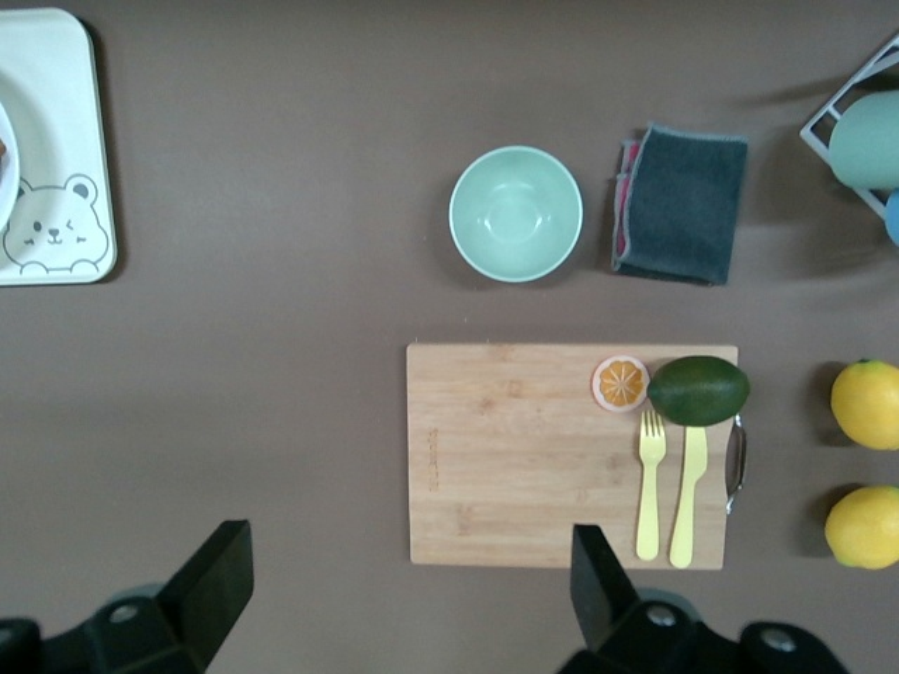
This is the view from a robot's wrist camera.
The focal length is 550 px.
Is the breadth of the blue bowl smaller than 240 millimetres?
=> yes
